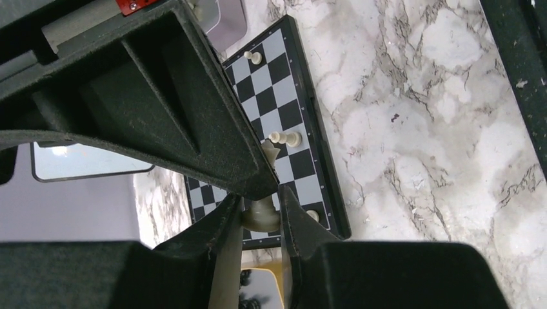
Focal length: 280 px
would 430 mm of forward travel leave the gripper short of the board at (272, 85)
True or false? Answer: False
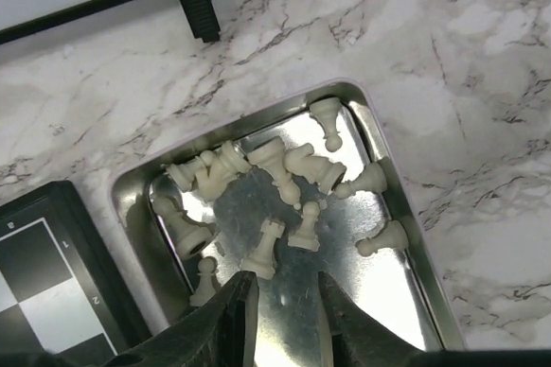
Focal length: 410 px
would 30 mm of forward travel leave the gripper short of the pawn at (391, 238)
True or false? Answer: True
